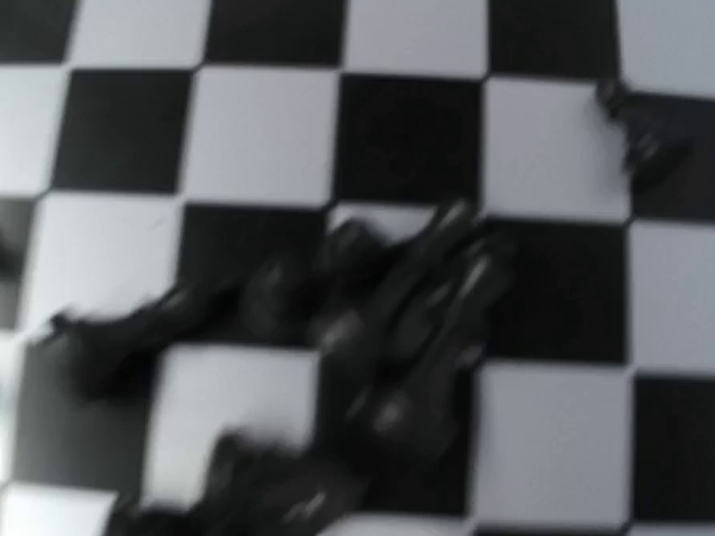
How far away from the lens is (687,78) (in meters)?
0.180

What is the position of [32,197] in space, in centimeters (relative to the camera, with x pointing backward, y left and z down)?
(-17.4, 7.3, -1.6)

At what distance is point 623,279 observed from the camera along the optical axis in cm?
16.8

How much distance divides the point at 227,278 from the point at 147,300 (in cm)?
1.7

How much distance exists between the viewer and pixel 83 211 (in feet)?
0.568

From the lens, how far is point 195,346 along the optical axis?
0.542ft

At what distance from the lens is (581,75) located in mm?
180

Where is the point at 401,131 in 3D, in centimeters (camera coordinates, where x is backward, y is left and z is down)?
(-17.7, -1.0, -3.0)

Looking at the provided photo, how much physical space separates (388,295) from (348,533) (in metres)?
0.048

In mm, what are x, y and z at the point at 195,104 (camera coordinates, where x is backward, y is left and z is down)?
(-179, 36, -37)

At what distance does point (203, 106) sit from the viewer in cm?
17.9

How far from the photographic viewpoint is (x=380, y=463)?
15.9cm

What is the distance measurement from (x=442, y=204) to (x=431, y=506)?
6.0 cm

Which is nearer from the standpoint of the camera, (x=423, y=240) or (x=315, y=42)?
(x=423, y=240)

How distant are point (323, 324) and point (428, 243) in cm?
2.6

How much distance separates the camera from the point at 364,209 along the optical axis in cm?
17.2

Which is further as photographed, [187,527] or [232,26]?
[232,26]

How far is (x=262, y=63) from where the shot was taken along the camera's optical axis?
18.2 centimetres

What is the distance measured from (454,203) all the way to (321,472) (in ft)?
0.194

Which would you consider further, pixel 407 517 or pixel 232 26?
pixel 232 26

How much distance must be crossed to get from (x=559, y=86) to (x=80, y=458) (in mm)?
131
